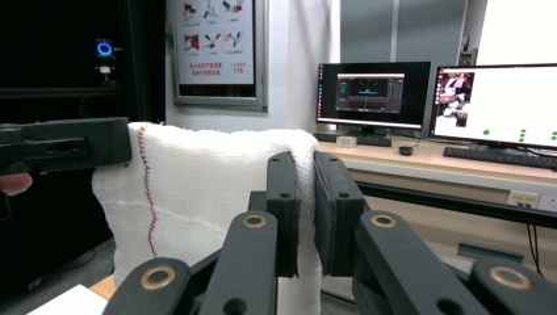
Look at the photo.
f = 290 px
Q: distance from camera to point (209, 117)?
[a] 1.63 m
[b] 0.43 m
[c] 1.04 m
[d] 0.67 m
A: a
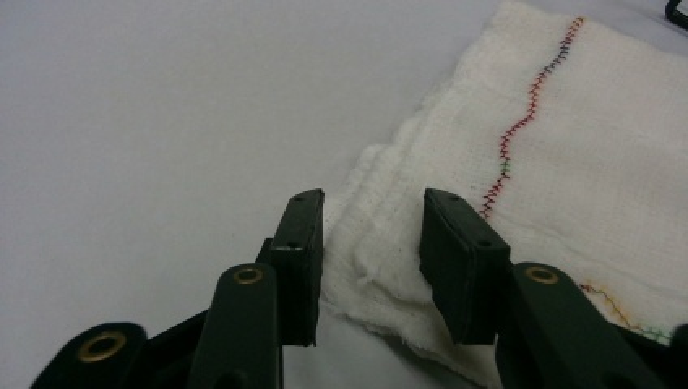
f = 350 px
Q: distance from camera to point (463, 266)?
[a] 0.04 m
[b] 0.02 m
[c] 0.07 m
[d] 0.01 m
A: c
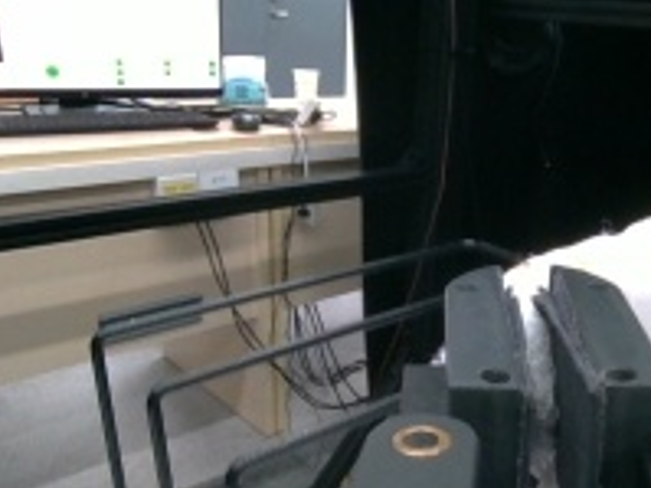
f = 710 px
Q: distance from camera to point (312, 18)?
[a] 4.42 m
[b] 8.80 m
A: a
